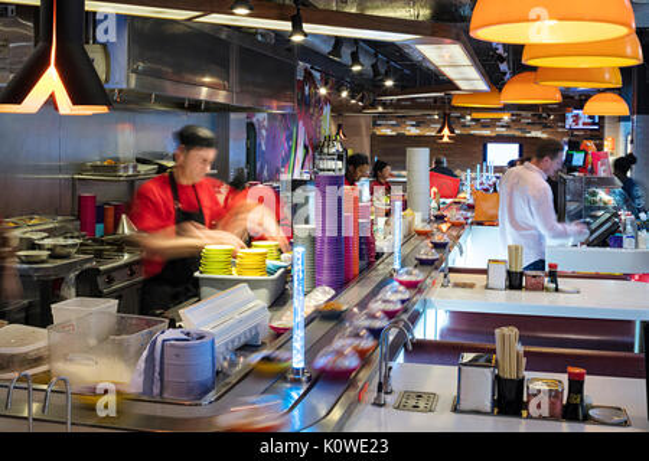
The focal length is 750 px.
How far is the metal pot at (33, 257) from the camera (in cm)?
428.1
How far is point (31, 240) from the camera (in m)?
4.430
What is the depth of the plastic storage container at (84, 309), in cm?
208.8
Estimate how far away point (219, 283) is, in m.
2.879
